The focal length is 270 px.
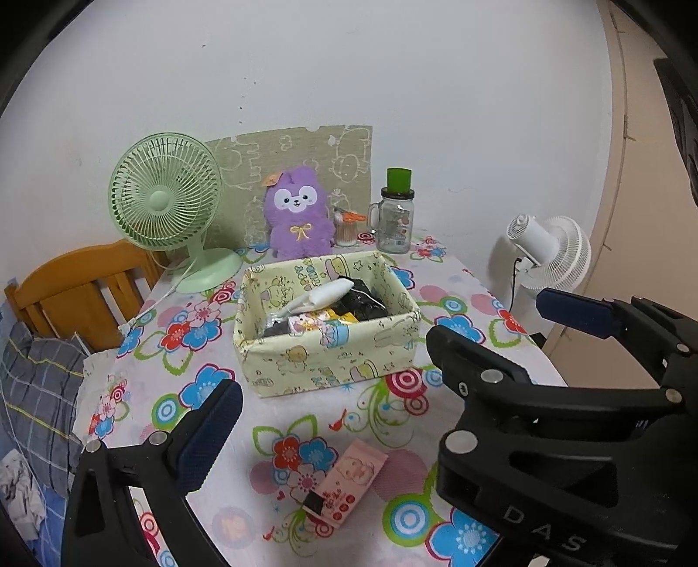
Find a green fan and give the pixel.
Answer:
(166, 205)

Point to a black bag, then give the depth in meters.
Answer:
(364, 299), 0.345 meters

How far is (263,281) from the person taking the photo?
1.212 ft

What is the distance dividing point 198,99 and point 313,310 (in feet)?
1.844

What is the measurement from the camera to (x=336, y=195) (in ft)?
2.046

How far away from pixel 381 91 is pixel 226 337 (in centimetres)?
61.9

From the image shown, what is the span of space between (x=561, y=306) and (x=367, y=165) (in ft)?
1.932

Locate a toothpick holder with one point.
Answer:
(347, 227)

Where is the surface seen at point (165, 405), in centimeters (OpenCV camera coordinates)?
(-25.1, 13.5, 27.9)

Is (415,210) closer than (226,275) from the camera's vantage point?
No

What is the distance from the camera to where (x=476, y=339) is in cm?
37.9

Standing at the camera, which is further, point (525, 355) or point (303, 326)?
point (525, 355)

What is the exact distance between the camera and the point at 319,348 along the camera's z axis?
0.259 m

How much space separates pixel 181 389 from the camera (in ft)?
0.999

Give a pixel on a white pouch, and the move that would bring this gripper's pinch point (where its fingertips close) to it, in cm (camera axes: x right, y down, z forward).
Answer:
(325, 295), offset (-3.0, -4.6, 18.0)

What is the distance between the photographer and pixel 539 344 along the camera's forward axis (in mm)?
1259

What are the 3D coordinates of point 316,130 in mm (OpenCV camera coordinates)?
(-82, -399, 517)

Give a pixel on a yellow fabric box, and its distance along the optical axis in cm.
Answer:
[336, 362], 28.3 cm

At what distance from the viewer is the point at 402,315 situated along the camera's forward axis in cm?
27.4

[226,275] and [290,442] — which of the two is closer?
[290,442]

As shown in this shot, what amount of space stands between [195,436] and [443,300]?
1.462 ft

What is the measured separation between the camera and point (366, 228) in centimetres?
69.0

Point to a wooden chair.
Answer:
[83,292]
